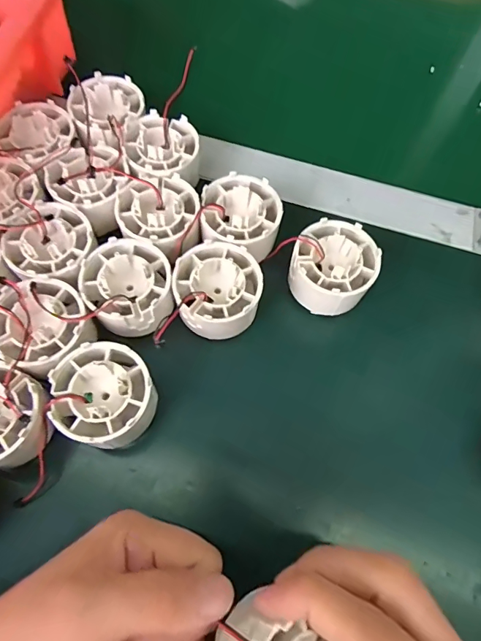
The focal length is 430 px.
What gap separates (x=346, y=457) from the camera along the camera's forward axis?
282 mm

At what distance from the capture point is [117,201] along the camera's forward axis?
27.1cm

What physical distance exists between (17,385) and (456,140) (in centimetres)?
75.0

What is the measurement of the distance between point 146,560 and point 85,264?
0.160m

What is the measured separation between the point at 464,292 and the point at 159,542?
252mm

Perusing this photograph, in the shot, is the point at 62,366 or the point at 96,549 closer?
the point at 96,549

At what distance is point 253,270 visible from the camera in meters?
0.259

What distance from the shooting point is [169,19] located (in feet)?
3.368

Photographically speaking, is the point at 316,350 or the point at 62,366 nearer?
the point at 62,366

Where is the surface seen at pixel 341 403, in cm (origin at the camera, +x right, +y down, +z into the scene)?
(6.6, 5.5, 28.7)

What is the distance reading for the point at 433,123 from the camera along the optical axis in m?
0.698

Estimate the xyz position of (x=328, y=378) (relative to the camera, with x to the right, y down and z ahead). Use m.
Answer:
(0.058, 0.039, 0.288)

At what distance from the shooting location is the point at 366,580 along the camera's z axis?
16.0 cm

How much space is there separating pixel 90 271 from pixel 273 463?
0.164 m

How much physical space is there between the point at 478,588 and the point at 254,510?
0.411 ft

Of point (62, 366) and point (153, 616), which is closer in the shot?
point (153, 616)

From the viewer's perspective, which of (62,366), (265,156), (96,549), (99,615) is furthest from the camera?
(265,156)

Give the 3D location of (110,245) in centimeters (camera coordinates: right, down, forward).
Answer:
(-7.8, -4.5, 25.7)

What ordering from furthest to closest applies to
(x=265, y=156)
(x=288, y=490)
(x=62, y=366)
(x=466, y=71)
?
1. (x=466, y=71)
2. (x=265, y=156)
3. (x=288, y=490)
4. (x=62, y=366)

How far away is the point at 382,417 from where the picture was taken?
11.25 inches

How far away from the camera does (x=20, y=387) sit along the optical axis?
22.6cm

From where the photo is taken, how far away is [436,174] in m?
0.760

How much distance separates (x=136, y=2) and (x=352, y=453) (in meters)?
1.061
